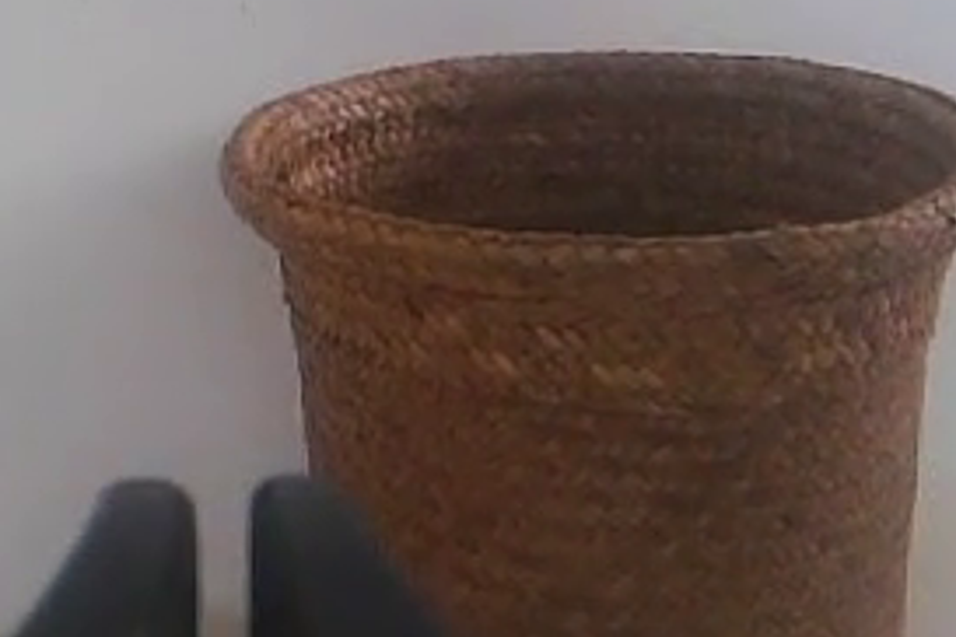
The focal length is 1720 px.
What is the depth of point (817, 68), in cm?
66.3
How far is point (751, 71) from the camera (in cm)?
67.5
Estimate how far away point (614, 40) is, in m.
0.719
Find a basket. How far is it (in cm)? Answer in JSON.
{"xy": [611, 295], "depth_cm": 48.5}
